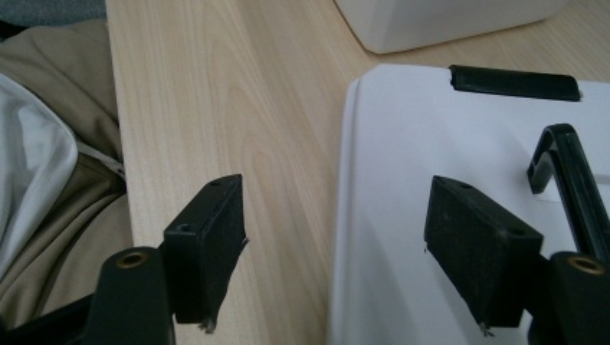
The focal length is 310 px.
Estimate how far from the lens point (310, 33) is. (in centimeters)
21.9 cm
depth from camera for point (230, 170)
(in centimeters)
17.0 cm
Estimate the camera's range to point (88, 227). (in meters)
0.248 m
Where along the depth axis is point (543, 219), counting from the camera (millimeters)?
123 mm
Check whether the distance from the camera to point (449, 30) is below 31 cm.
yes
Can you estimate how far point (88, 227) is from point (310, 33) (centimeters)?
22.9 cm
